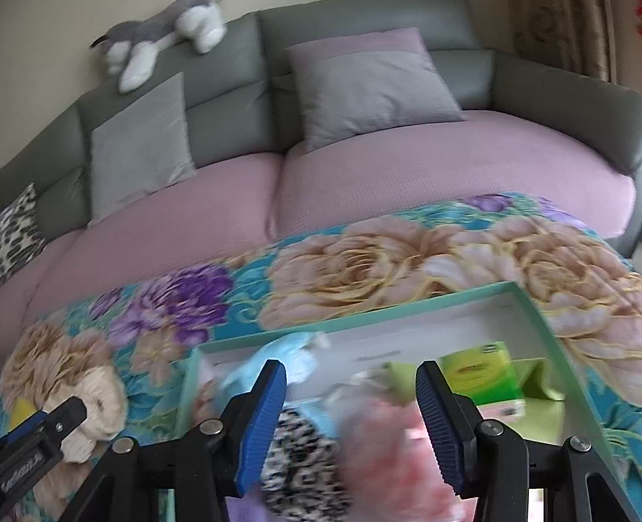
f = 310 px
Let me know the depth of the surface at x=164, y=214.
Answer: 24.9 in
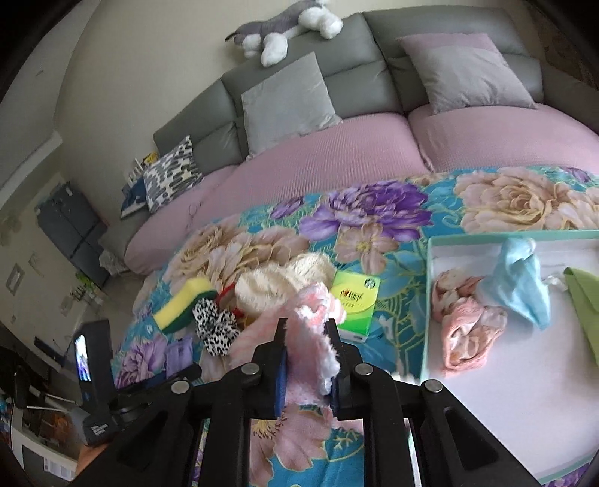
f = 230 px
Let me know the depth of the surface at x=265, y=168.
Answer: 25.9 in
